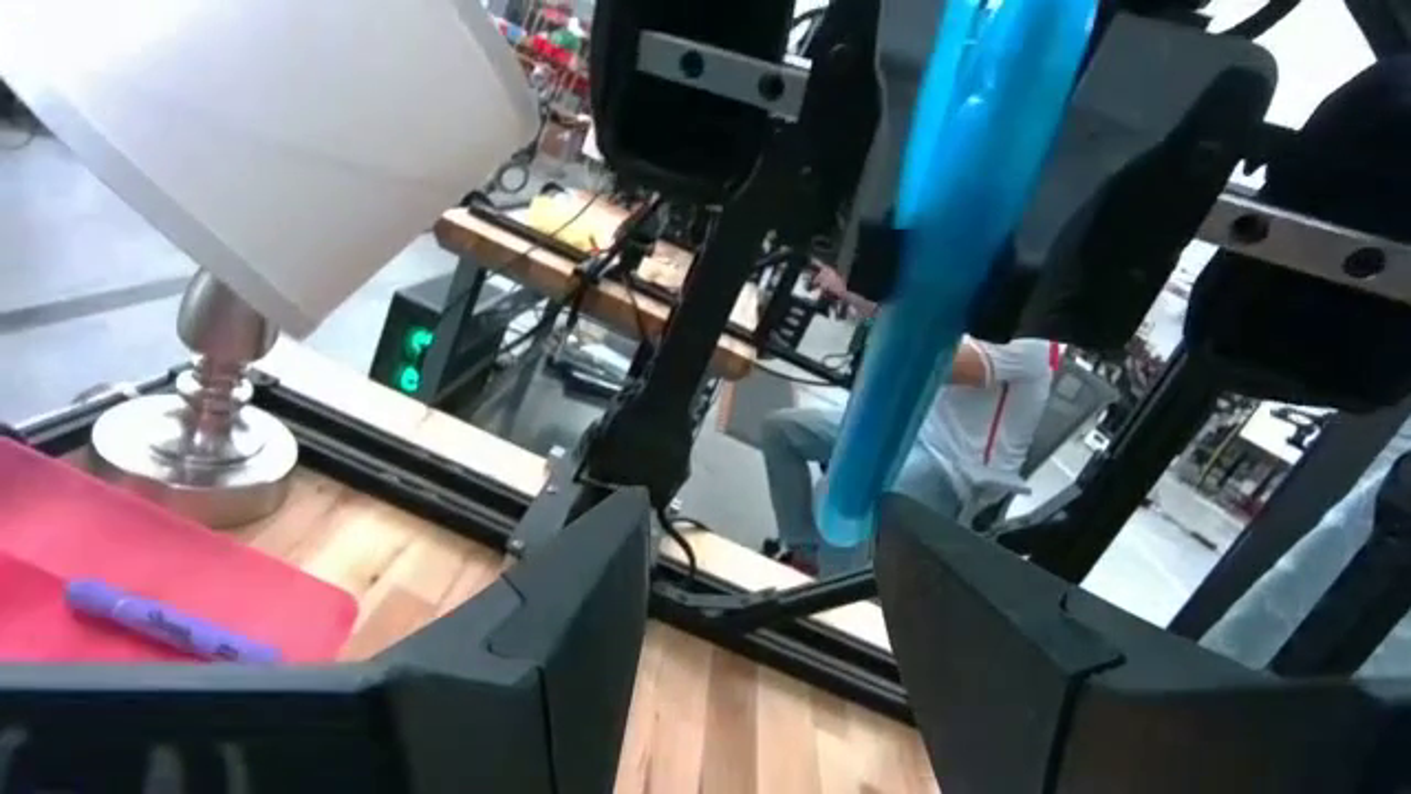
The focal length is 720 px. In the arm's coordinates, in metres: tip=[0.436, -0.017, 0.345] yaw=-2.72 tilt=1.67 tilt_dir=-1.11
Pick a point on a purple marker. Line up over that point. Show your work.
Purple marker: at (144, 616)
Spot straight below the gripper: (775, 528)
Offset right in the picture ≈ -0.228 m
Offset up in the picture ≈ 0.256 m, ignoring height (the point only appears below the landing spot because of the viewpoint)
Picture right, in the arm's axes = (cos(yaw), sin(yaw)) = (cos(-2.72), sin(-2.72)) = (-0.912, -0.409)
Picture up, in the arm's axes = (-sin(yaw), cos(yaw)) = (0.409, -0.912)
Move = offset right * picture right + offset up * picture up = -0.228 * (-0.912, -0.409) + 0.256 * (0.409, -0.912) = (0.313, -0.140) m
New position = tip + move = (0.436, -0.017) + (0.313, -0.140) = (0.749, -0.157) m
Length of the move = sqrt(0.313^2 + (-0.140)^2) = 0.343 m
Lined up already (within 0.02 m)? 0.343 >= 0.02, so no
